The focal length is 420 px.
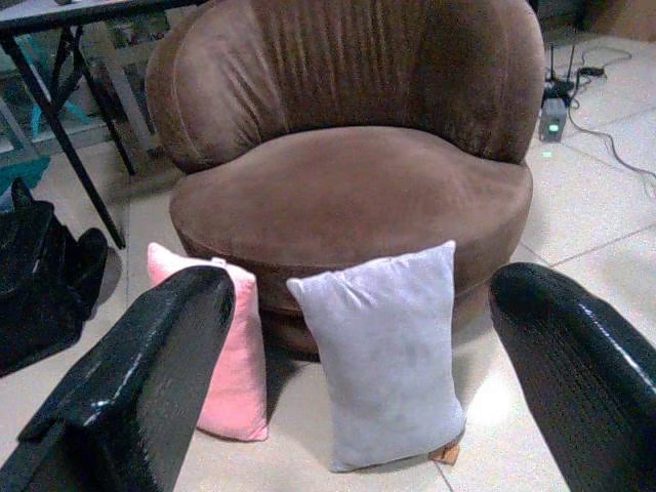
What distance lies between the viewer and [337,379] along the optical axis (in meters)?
0.703

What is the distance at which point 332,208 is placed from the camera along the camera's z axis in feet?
2.580

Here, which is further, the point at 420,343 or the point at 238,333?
the point at 238,333

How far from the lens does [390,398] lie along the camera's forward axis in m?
0.693

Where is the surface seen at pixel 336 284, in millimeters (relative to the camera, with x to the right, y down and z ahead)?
(6, 59, 660)

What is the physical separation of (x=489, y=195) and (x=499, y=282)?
0.771 meters

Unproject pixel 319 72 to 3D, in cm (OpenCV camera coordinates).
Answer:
(-3.5, -44.6, 107.3)

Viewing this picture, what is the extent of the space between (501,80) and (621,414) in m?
0.899

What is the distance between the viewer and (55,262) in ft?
3.668

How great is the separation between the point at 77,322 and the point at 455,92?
1.133 m

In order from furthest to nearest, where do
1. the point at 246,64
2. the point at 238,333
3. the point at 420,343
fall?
the point at 246,64
the point at 238,333
the point at 420,343

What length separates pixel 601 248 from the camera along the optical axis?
3.986 ft

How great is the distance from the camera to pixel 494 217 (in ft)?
2.598

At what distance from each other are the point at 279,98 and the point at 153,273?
55.7 centimetres

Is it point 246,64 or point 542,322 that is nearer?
point 542,322

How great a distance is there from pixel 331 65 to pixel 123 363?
111.0cm

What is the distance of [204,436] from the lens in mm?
896

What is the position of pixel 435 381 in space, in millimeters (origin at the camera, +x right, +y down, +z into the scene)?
(171, 226, 707)

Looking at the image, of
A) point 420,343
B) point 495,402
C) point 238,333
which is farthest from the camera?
point 495,402

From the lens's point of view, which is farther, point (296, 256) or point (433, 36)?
point (433, 36)

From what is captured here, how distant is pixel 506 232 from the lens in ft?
2.688

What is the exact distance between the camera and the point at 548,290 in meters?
0.083

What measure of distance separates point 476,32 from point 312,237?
553 mm
